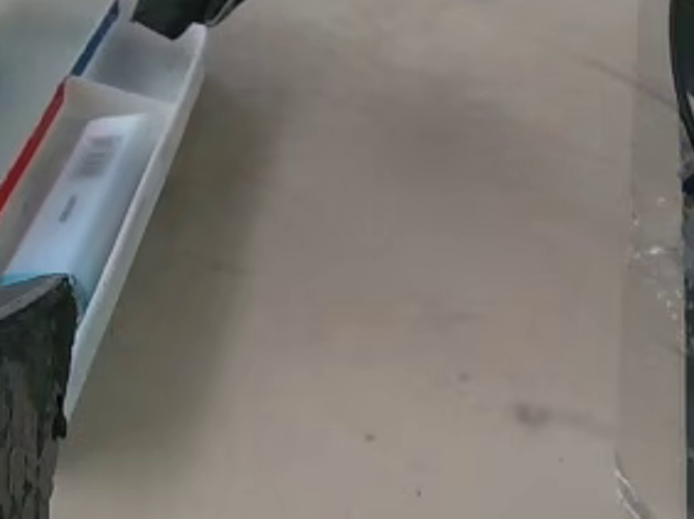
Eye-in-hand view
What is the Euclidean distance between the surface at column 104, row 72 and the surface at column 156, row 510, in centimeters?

Estimated: 16.2 centimeters.

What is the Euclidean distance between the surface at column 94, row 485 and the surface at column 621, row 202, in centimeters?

Estimated: 22.9 centimeters.

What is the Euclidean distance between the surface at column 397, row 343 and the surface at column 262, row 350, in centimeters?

Estimated: 4.1 centimeters.

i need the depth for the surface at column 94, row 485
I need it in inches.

It's 8.5 inches away.

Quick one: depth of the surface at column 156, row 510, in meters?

It's 0.217 meters away.

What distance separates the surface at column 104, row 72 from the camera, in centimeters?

It's 32.0 centimeters away.

